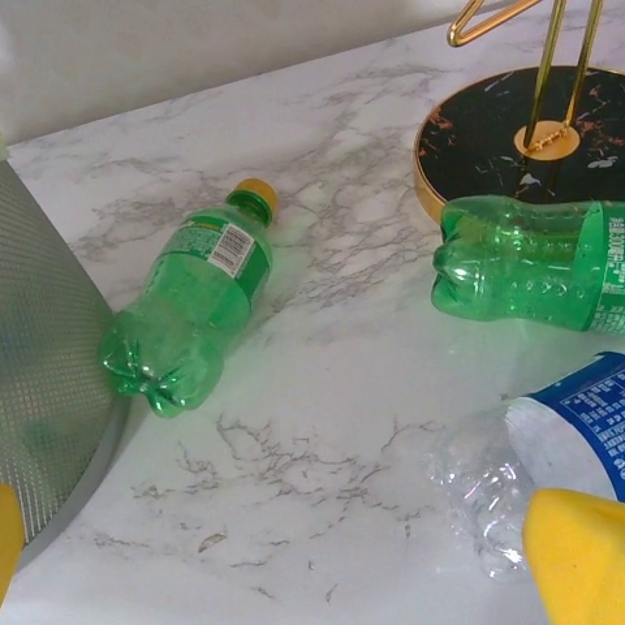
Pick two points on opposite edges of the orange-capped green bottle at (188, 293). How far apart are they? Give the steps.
True span ≈ 5.9 cm
Edge pixels: (151, 270), (244, 327)
Span in pixels = √((244 - 151)² + (327 - 270)²) = 109 px
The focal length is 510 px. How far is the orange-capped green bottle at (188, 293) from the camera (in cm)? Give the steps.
Distance from the camera = focal length · true span / span in pixels = 510 · 5.9 / 109 = 27.6 cm
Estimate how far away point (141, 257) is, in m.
0.366
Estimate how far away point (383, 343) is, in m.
0.281
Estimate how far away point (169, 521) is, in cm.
25.4
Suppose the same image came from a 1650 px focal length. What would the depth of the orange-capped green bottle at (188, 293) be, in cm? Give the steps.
Distance from the camera = focal length · true span / span in pixels = 1650 · 5.9 / 109 = 89.3 cm
